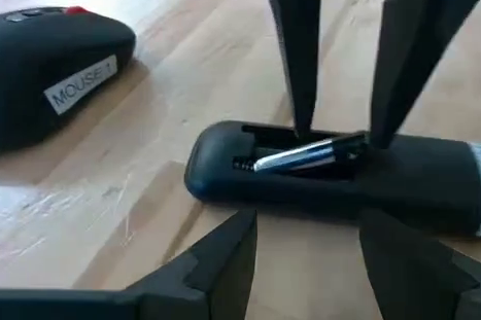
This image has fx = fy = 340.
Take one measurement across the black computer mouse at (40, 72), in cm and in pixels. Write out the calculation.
Physical span ≈ 6.5 cm
Endpoints: (40, 7), (40, 141)
Span in the image = 141 − 7 = 134 px
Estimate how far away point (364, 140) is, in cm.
12.6
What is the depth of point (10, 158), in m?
0.150
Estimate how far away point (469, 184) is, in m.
0.124
